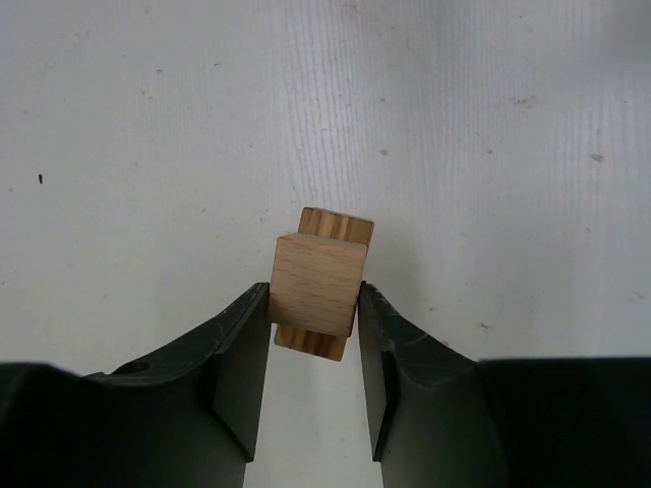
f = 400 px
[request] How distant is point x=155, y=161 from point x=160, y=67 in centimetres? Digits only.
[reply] 6.5
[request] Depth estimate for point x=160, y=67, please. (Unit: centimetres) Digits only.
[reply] 27.8
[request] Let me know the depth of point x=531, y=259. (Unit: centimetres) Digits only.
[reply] 24.3
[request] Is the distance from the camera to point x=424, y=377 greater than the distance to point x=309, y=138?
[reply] No
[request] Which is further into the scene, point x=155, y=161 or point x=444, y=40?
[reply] point x=155, y=161
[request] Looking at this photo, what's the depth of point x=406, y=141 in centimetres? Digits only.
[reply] 25.1
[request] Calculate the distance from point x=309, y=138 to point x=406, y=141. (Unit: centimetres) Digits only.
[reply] 6.3
